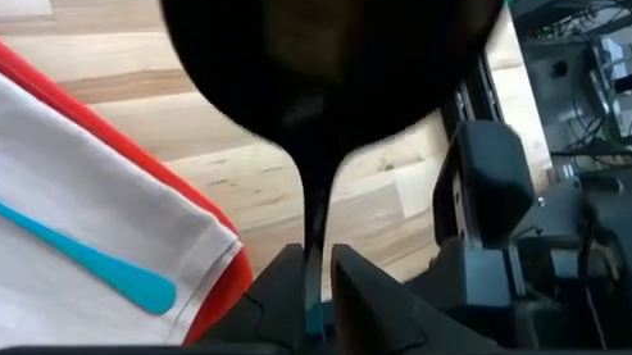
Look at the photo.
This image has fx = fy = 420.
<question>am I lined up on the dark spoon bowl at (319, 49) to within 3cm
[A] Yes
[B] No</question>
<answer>[B]</answer>
